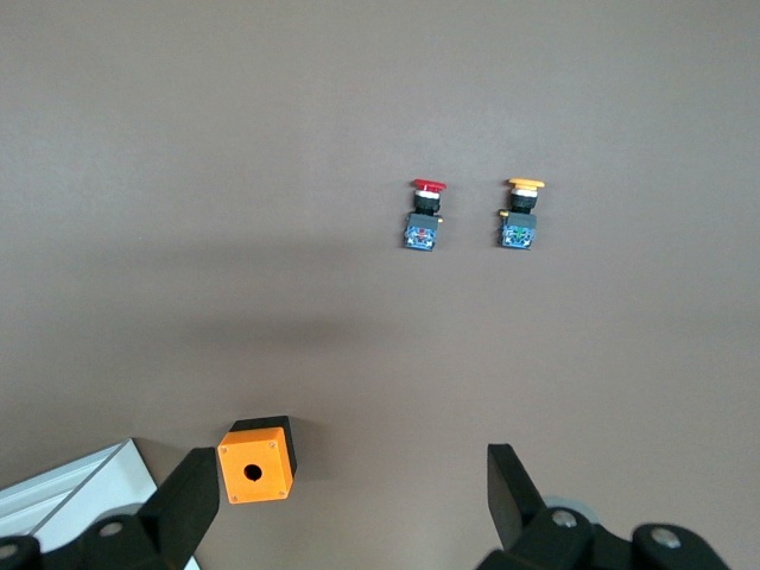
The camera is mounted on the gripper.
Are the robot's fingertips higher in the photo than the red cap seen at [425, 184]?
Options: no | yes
no
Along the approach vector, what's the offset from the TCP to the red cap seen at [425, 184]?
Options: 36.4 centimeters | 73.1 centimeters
36.4 centimeters
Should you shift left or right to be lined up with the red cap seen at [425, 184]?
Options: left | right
right
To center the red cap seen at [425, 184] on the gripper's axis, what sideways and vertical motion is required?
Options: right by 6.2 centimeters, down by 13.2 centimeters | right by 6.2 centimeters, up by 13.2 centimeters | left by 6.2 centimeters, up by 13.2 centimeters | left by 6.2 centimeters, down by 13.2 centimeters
right by 6.2 centimeters, up by 13.2 centimeters
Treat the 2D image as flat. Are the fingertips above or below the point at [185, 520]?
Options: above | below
above
